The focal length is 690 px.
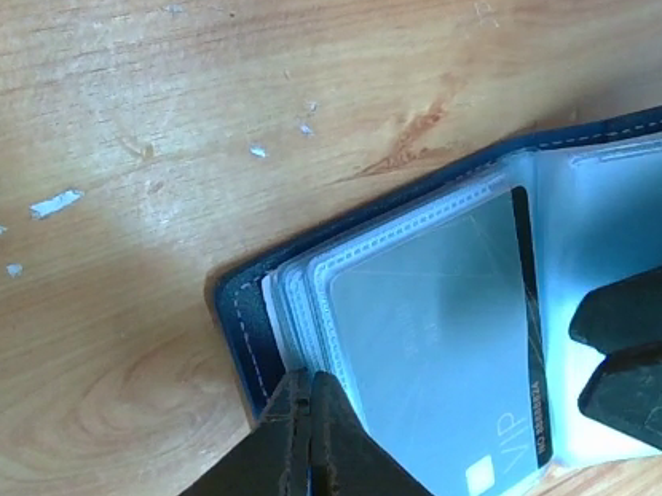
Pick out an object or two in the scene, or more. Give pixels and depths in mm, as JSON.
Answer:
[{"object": "credit card", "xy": [425, 334], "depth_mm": 156}]

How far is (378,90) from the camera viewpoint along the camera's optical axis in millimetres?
143

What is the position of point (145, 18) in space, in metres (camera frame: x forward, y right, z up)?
(0.115, -0.030, 0.037)

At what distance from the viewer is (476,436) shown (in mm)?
173

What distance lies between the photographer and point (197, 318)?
0.137m

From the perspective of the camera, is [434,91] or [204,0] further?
[434,91]

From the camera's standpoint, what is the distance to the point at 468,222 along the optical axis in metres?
0.155

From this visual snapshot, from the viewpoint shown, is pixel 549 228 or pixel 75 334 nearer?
pixel 75 334

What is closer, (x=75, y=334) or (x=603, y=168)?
(x=75, y=334)

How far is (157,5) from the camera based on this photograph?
115mm

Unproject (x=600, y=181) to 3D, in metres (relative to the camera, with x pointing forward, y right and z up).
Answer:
(0.154, 0.059, 0.014)

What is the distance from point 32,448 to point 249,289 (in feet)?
0.169

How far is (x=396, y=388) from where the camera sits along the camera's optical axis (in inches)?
6.12

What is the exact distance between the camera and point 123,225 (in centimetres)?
12.3

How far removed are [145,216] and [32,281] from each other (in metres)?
0.023

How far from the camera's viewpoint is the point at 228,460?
0.307 feet

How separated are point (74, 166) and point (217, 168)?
2.6cm
